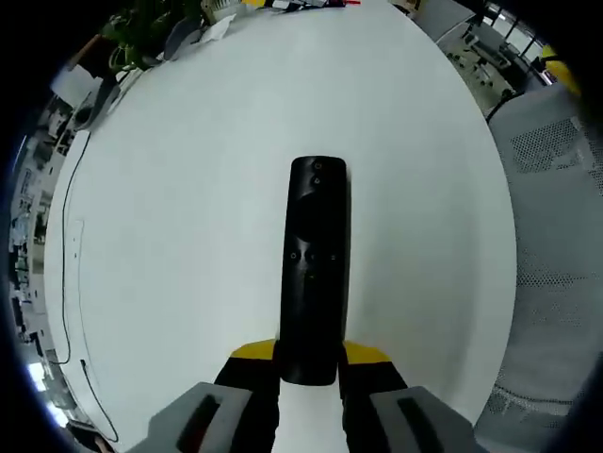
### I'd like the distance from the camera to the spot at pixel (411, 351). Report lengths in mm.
About 115 millimetres

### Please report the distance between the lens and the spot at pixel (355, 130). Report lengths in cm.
About 14.0 centimetres

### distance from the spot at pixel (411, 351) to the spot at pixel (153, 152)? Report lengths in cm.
About 30.5 centimetres

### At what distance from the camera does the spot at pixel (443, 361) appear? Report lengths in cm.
About 11.2 centimetres

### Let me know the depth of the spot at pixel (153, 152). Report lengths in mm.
About 149 millimetres

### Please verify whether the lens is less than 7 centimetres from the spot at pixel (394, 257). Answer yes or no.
No

